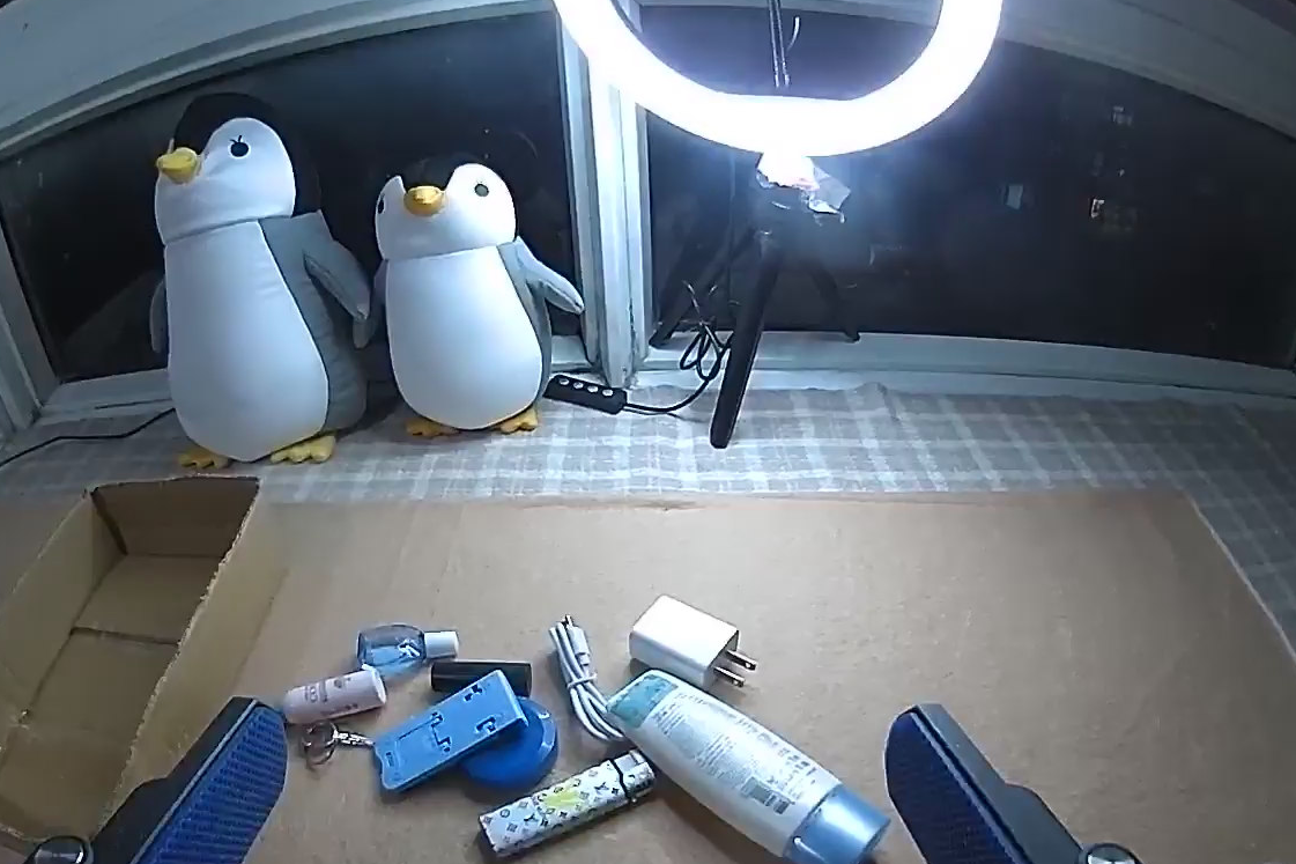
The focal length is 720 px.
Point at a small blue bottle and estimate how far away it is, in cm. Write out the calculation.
Position in the image: (390, 648)
Edges: (357, 651), (457, 651)
Span in the image = 457 - 357 = 100 px
Actual span ≈ 5.6 cm
Distance from the camera = focal length · actual span / span in the image = 720 · 5.6 / 100 = 40.3 cm
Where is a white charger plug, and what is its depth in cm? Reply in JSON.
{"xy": [684, 643], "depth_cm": 35.6}
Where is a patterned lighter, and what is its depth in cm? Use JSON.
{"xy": [614, 784], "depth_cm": 30.9}
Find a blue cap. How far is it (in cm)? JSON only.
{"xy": [845, 826], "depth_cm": 26.2}
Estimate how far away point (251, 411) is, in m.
0.517
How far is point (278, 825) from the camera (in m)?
0.306
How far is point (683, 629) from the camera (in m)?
0.362
